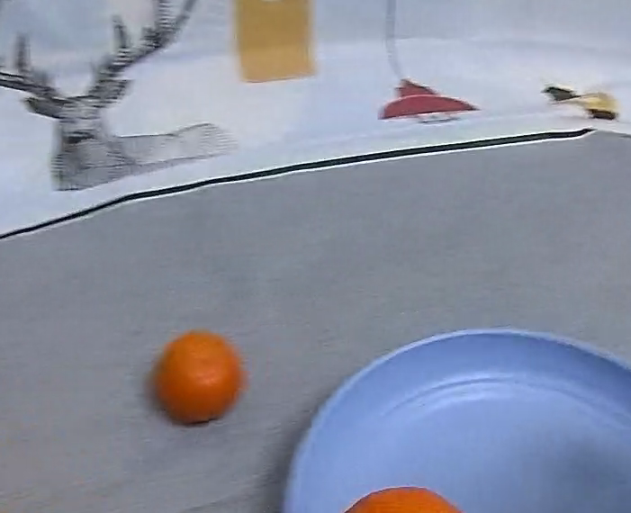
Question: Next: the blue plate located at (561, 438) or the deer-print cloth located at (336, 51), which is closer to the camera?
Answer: blue plate

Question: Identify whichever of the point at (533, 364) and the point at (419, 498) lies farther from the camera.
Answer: point at (533, 364)

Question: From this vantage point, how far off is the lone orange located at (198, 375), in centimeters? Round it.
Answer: 29

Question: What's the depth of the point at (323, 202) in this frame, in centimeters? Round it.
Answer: 42

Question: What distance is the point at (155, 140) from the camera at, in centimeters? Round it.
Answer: 47

